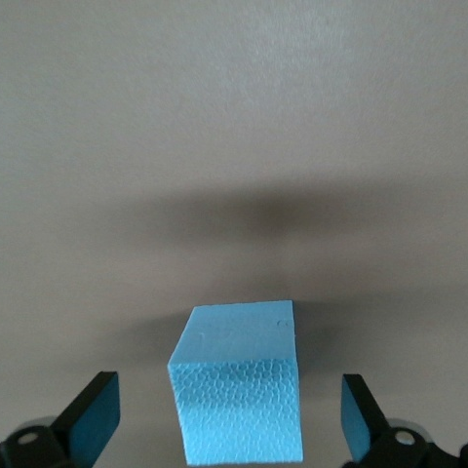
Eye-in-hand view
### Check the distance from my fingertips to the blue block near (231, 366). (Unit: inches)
0.6 inches

